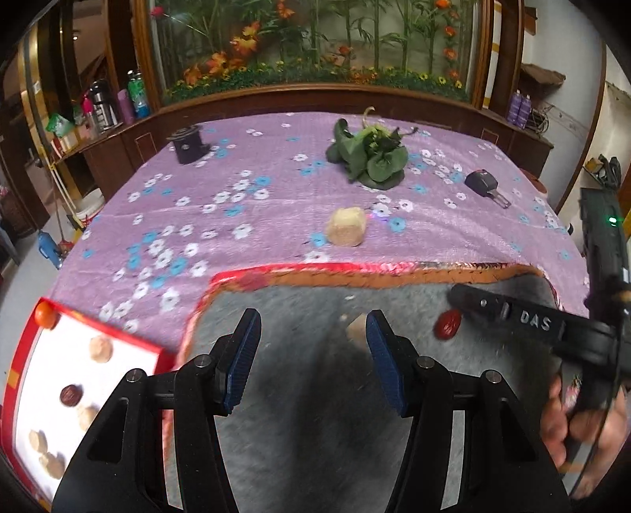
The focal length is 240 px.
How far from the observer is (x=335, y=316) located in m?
0.187

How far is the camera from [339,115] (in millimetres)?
516

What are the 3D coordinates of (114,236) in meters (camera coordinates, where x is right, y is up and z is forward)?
(-0.291, 0.031, 0.270)

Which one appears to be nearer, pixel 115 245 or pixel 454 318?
pixel 454 318

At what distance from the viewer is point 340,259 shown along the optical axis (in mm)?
227

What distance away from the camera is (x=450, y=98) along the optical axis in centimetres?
96.4

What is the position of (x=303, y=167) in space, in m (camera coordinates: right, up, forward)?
(-0.013, 0.139, 0.355)

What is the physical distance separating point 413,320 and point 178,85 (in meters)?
1.516

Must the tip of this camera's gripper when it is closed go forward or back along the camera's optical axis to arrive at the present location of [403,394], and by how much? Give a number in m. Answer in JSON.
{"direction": "back", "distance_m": 0.066}

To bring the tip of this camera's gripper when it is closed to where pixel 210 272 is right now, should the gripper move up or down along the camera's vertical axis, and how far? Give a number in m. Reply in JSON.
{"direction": "up", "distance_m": 0.021}

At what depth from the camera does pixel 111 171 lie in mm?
1068

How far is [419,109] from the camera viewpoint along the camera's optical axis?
1004 millimetres

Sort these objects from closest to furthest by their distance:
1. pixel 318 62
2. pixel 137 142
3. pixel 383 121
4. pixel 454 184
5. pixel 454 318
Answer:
1. pixel 454 318
2. pixel 454 184
3. pixel 383 121
4. pixel 318 62
5. pixel 137 142

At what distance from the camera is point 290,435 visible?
129 mm

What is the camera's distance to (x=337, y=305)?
19.2cm

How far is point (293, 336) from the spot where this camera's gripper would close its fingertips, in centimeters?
5.4

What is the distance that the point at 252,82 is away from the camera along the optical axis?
977 mm

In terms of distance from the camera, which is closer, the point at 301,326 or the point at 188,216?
the point at 301,326

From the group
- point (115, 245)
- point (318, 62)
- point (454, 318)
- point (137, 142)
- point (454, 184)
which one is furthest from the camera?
point (137, 142)

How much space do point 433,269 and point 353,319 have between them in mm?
93

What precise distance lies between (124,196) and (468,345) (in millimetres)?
540

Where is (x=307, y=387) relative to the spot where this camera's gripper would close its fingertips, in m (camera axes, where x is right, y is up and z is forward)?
(-0.003, -0.056, 0.022)

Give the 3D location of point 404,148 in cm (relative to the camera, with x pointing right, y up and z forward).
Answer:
(13.0, 15.4, 30.0)

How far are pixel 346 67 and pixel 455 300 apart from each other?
1.247 m

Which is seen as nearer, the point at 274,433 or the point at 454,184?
the point at 274,433

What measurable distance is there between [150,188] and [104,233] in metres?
0.120

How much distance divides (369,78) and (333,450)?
1.360m
